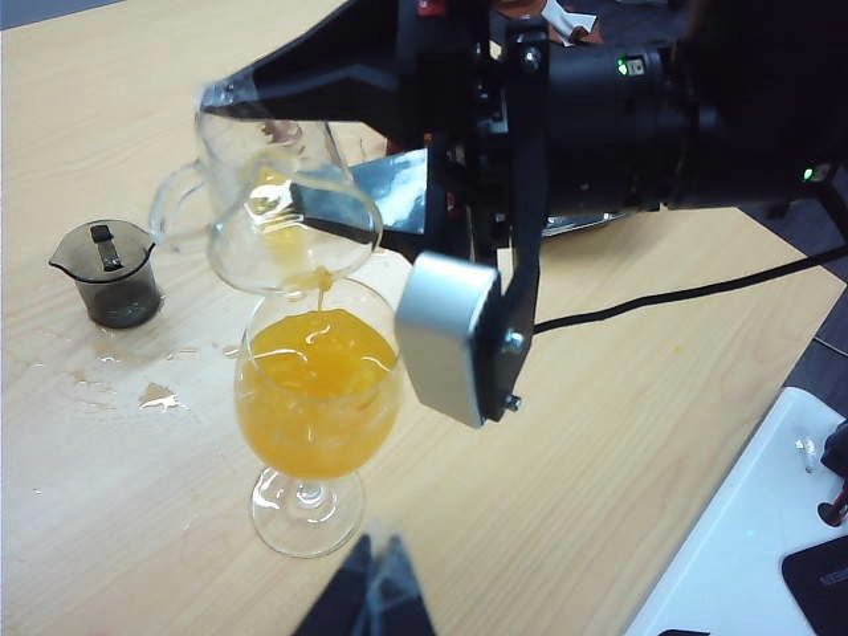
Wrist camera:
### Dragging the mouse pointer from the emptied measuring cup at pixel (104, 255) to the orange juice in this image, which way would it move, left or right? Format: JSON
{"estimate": "right"}

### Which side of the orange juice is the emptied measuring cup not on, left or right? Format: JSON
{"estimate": "right"}

